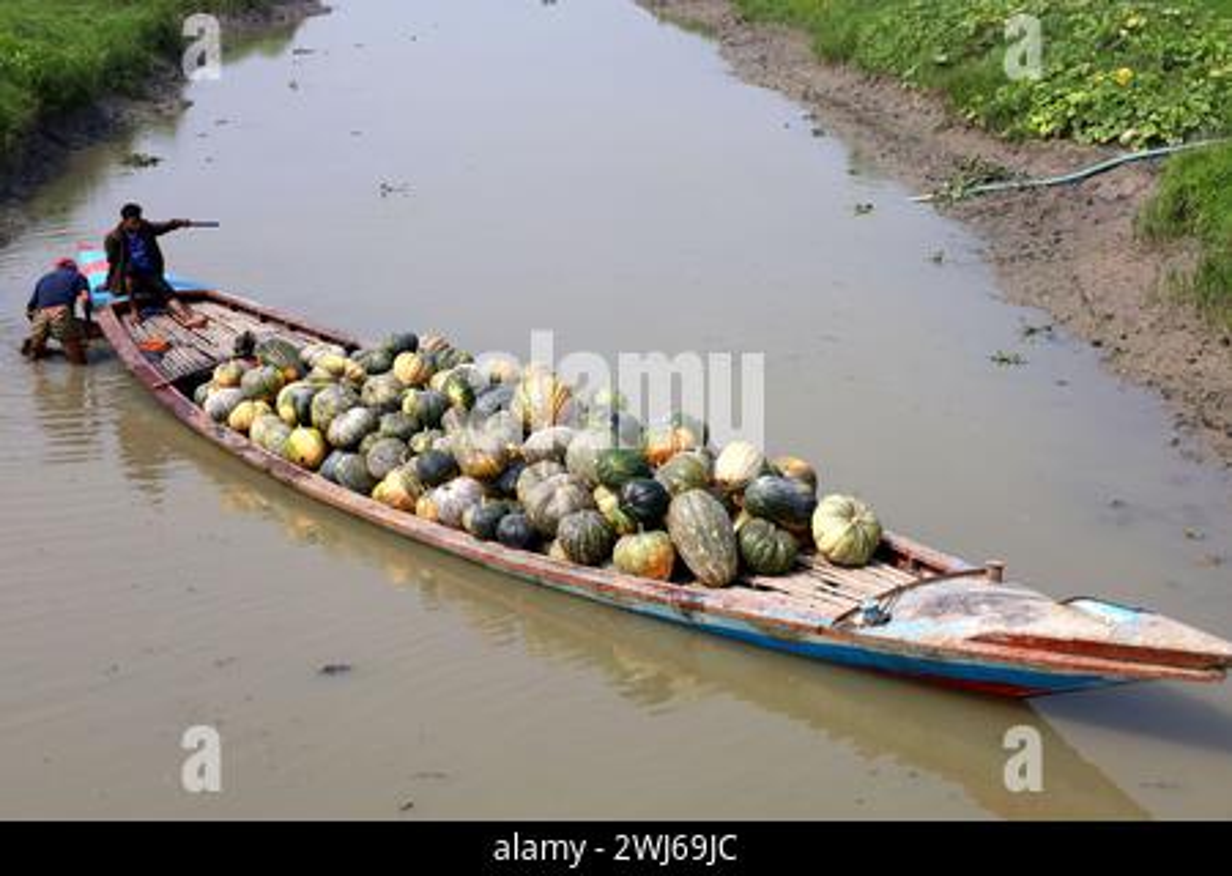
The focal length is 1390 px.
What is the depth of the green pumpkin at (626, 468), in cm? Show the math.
Endpoints: (594, 468), (650, 468)
Real span ≈ 35.9 cm
Span in pixels = 650 - 594 = 56 px
Distance = focal length * real span / span in pixels = 1390 * 35.9 / 56 = 891.1 cm
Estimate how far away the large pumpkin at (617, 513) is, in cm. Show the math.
Endpoints: (598, 486), (629, 533)
Real span ≈ 35.8 cm
Span in pixels = sqrt((629 - 598)^2 + (533 - 486)^2) = 56 px
Distance = focal length * real span / span in pixels = 1390 * 35.8 / 56 = 888.6 cm
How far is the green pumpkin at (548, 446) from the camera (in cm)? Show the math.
Endpoints: (522, 444), (571, 442)
Real span ≈ 32.7 cm
Span in pixels = sqrt((571 - 522)^2 + (444 - 442)^2) = 49 px
Distance = focal length * real span / span in pixels = 1390 * 32.7 / 49 = 927.6 cm
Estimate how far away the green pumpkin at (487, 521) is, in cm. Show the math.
Endpoints: (465, 511), (511, 511)
Real span ≈ 30.4 cm
Span in pixels = 511 - 465 = 46 px
Distance = focal length * real span / span in pixels = 1390 * 30.4 / 46 = 918.6 cm
